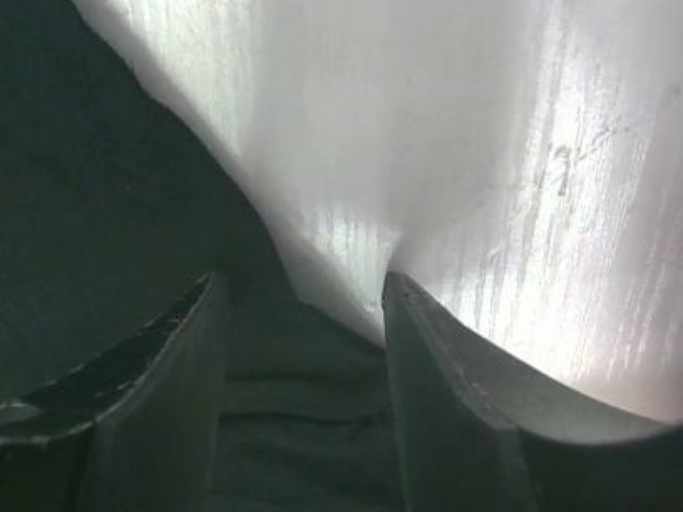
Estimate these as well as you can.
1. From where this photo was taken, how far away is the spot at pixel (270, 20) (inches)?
Approximately 4.6 inches.
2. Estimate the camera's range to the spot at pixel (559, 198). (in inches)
5.3 inches or so.
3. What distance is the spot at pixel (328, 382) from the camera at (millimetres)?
Roughly 172 millimetres.
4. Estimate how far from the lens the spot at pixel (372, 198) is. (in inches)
Roughly 5.5 inches from the viewpoint.
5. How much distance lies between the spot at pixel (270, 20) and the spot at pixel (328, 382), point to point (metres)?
Somewhere around 0.094 metres.
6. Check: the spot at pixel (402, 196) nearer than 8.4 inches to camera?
yep
